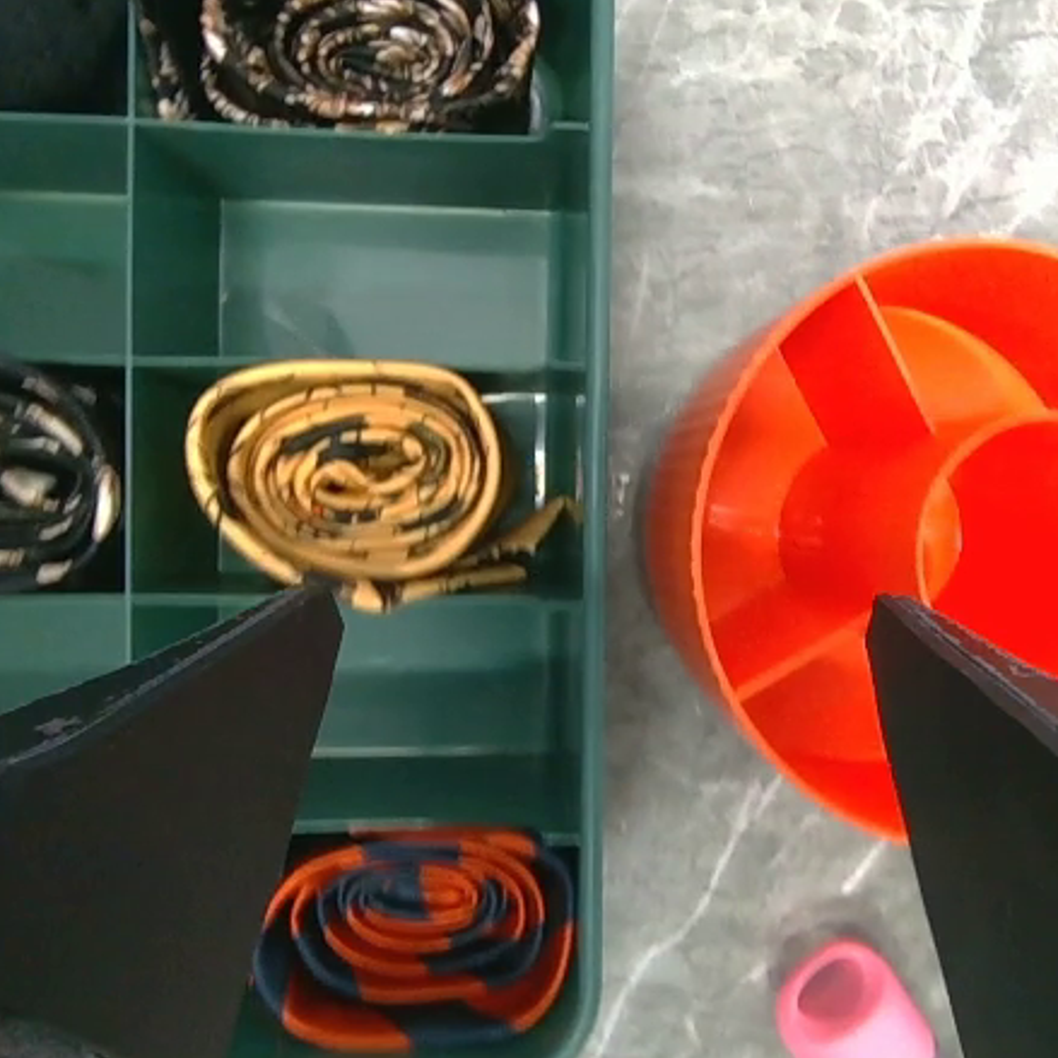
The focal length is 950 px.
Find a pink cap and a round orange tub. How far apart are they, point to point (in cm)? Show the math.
Pink cap: pixel (847, 1013), depth ~ 29.0 cm
Round orange tub: pixel (851, 420), depth ~ 26.7 cm
Difference in the image plane ~ 18.2 cm
Depth difference = 29.0 - 26.7 = 2.3 cm
Distance = sqrt(difference in the image plane**2 + depth difference**2) = sqrt(18.2**2 + 2.3**2) = 18.3 cm
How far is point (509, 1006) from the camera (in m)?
0.238
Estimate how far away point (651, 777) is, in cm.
31.8
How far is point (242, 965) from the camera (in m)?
0.116
